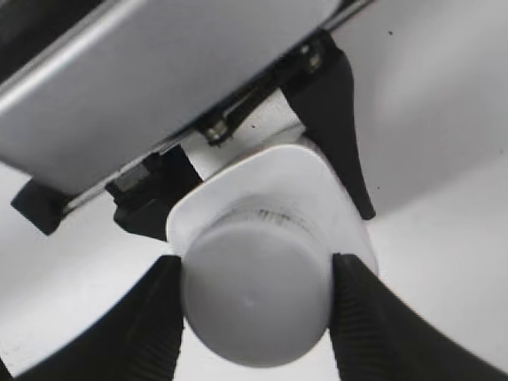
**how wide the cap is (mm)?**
34 millimeters

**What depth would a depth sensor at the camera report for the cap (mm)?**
98 millimeters

